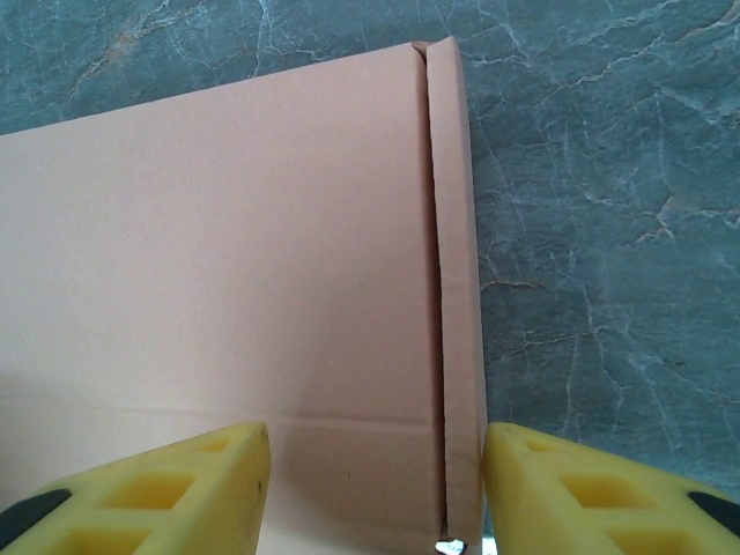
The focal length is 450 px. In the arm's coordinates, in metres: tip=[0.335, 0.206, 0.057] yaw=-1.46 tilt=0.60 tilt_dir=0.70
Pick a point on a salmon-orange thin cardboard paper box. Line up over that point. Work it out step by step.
Salmon-orange thin cardboard paper box: pixel (248, 249)
Where the gripper would land: (376, 443)
Offset right in the picture ≈ -0.027 m
Offset up in the picture ≈ 0.040 m
Picture right, in the arm's axes = (cos(yaw), sin(yaw)) = (cos(-1.46), sin(-1.46)) = (0.111, -0.994)
Picture up, in the arm's axes = (-sin(yaw), cos(yaw)) = (0.994, 0.111)
Move = offset right · picture right + offset up · picture up = -0.027 · (0.111, -0.994) + 0.040 · (0.994, 0.111) = (0.037, 0.031) m
New position = tip + move = (0.335, 0.206) + (0.037, 0.031) = (0.372, 0.237) m
Length of the move = √(0.037² + 0.031²) = 0.048 m
Lined up before the move (within 0.02 m)? 0.048 ≥ 0.02, so no
